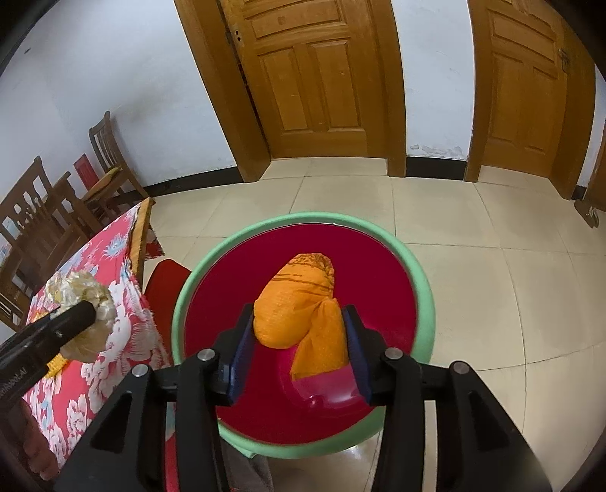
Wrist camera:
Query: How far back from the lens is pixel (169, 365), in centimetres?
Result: 19.2 cm.
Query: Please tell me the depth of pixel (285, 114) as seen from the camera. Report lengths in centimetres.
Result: 127.0 cm.
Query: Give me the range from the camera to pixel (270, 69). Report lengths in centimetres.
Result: 104.9 cm.
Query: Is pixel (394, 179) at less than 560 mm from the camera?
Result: No.
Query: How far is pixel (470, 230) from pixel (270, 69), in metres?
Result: 1.350 m.
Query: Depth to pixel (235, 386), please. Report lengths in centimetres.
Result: 6.6 cm.
